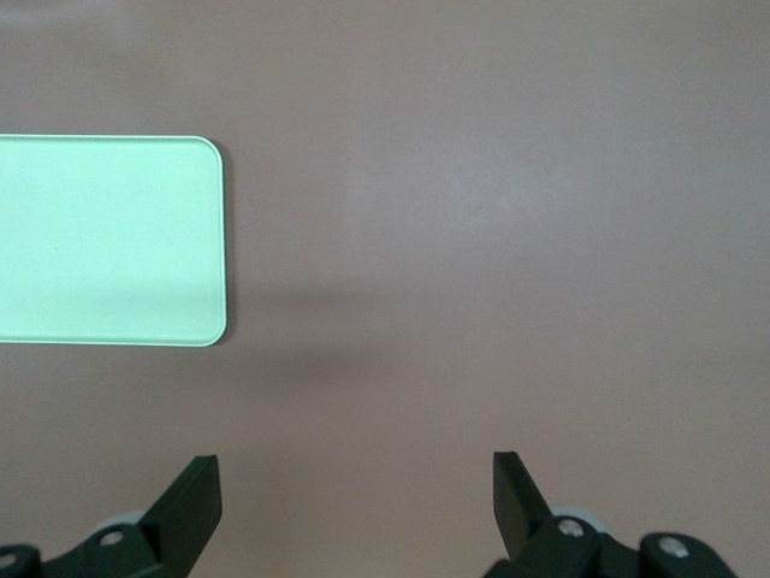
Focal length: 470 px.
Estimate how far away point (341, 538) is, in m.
0.643
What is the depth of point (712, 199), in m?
0.570
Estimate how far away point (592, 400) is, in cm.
60.7
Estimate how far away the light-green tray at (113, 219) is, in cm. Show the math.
Actual size ≈ 26.7 cm
Opposite edges: (113, 136), (113, 343)
Apparent size = 343 - 136 = 207 px
Distance from the camera = focal length × actual size / apparent size = 470 × 26.7 / 207 = 60.6 cm
